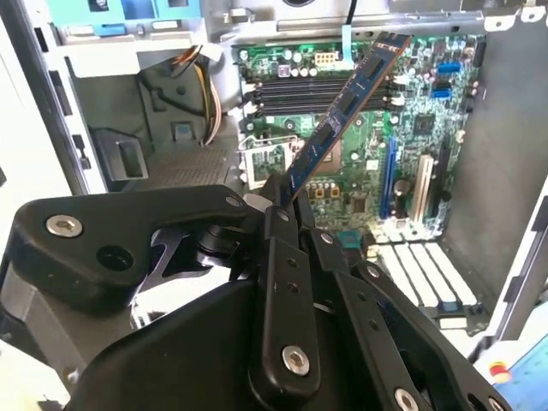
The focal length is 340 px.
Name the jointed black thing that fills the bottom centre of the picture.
A robot gripper
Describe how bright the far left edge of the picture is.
The far left edge is very bright and looks washed out.
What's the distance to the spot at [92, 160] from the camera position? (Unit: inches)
8.9 in.
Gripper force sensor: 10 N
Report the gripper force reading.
The gripper force sensor reads 10 N.
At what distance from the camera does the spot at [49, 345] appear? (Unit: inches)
2.5 in.
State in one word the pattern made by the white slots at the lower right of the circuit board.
Stripes
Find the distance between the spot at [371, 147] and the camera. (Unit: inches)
15.1 in.
